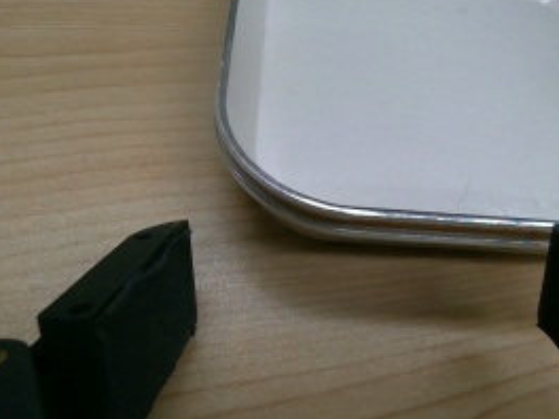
Would you say the spot at pixel (532, 413) or the spot at pixel (344, 92) is farther from the camera?
spot at pixel (344, 92)
What distance is the spot at pixel (142, 286) from the camera at? Use millimeters. A rough figure will do. Just the number.
70
Is the distance from the camera to the spot at pixel (538, 125) smaller than the distance from the camera to the spot at pixel (483, 246)? (yes/no)
No.
What's the camera's distance to the spot at pixel (524, 365)? Use millimeters. A rough figure will do. Just the number.
102
What's the distance to the spot at pixel (181, 365) from the camera position? Use millimeters. A rough figure will do. Just the number.
98
